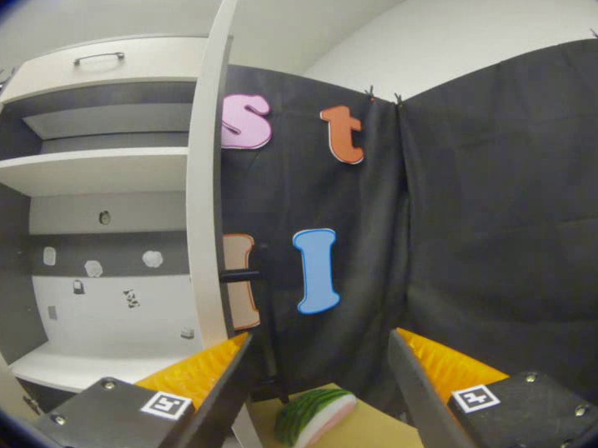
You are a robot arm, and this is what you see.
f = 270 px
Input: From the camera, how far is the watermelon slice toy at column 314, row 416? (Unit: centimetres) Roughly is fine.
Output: 55 centimetres
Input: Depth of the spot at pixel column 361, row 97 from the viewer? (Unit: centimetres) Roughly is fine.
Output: 112 centimetres
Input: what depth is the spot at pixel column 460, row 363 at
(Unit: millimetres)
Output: 90 millimetres
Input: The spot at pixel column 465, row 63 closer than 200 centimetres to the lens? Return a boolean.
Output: true
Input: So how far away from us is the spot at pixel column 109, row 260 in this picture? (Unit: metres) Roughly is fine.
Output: 0.52 metres
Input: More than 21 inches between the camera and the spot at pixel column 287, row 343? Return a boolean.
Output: true
